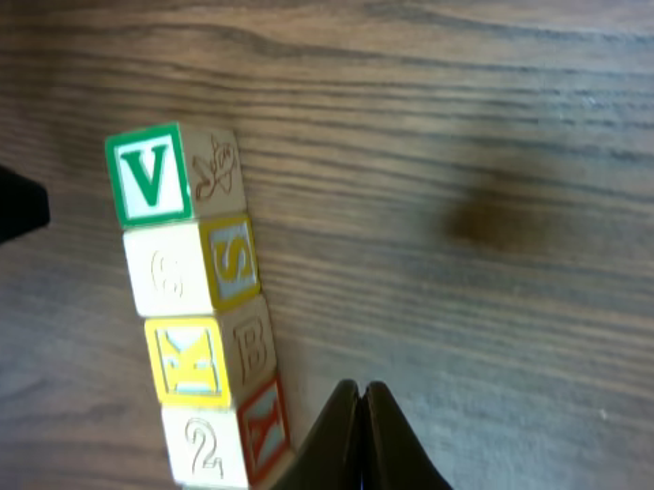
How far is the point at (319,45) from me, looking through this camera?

0.145 m

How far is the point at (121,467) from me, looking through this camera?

0.211 m

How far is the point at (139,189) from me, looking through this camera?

0.143 m

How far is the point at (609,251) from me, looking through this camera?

0.121 m

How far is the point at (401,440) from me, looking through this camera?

0.066 m

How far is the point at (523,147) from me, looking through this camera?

0.126 m

